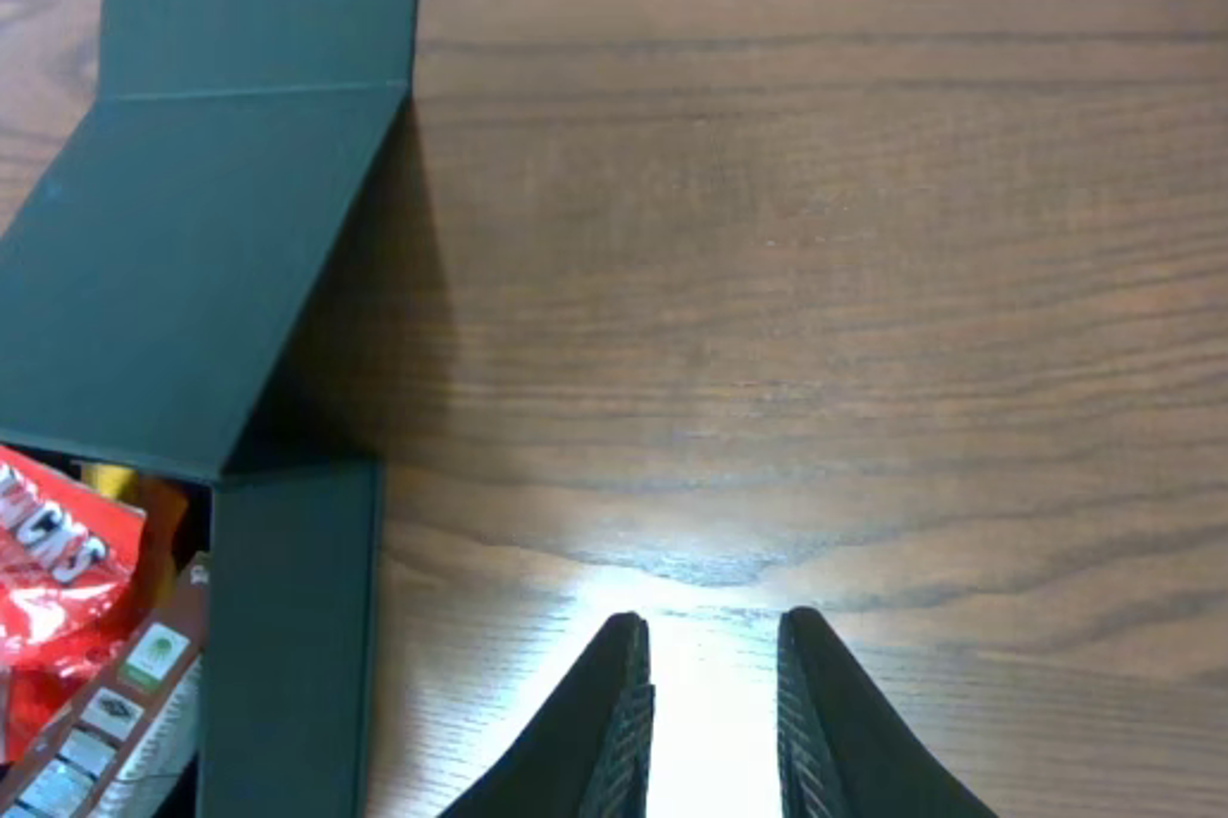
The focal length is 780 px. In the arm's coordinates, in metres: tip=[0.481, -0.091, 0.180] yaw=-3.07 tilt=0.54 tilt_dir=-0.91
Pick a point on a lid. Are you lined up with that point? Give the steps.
Lid: pixel (125, 313)
Spot straight below the gripper: (873, 491)
Offset right in the picture ≈ -0.297 m
Offset up in the picture ≈ 0.064 m
Picture right, in the arm's axes = (cos(yaw), sin(yaw)) = (cos(-3.07), sin(-3.07)) = (-0.997, -0.072)
Picture up, in the arm's axes = (-sin(yaw), cos(yaw)) = (0.072, -0.997)
Move = offset right × picture right + offset up × picture up = -0.297 × (-0.997, -0.072) + 0.064 × (0.072, -0.997) = (0.301, -0.042) m
New position = tip + move = (0.481, -0.091) + (0.301, -0.042) = (0.782, -0.133) m
Length of the move = √(0.301² + (-0.042)²) = 0.304 m
Lined up (within 0.02 m)? 0.304 ≥ 0.02, so no
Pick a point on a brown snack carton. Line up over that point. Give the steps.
Brown snack carton: pixel (103, 761)
Spot straight below the gripper: (873, 491)
Offset right in the picture ≈ -0.248 m
Offset up in the picture ≈ -0.094 m
Picture right, in the arm's axes = (cos(yaw), sin(yaw)) = (cos(-3.07), sin(-3.07)) = (-0.997, -0.072)
Picture up, in the arm's axes = (-sin(yaw), cos(yaw)) = (0.072, -0.997)
Move = offset right × picture right + offset up × picture up = -0.248 × (-0.997, -0.072) + (-0.094) × (0.072, -0.997) = (0.240, 0.112) m
New position = tip + move = (0.481, -0.091) + (0.240, 0.112) = (0.721, 0.021) m
Length of the move = √(0.240² + 0.112²) = 0.265 m
Lined up already (within 0.02 m)? 0.265 ≥ 0.02, so no
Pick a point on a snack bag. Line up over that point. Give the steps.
Snack bag: pixel (46, 602)
Spot straight below the gripper: (873, 491)
Offset right in the picture ≈ -0.314 m
Offset up in the picture ≈ -0.052 m
Picture right, in the arm's axes = (cos(yaw), sin(yaw)) = (cos(-3.07), sin(-3.07)) = (-0.997, -0.072)
Picture up, in the arm's axes = (-sin(yaw), cos(yaw)) = (0.072, -0.997)
Move = offset right × picture right + offset up × picture up = -0.314 × (-0.997, -0.072) + (-0.052) × (0.072, -0.997) = (0.309, 0.074) m
New position = tip + move = (0.481, -0.091) + (0.309, 0.074) = (0.790, -0.017) m
Length of the move = √(0.309² + 0.074²) = 0.318 m
Lined up already (within 0.02 m)? 0.318 ≥ 0.02, so no
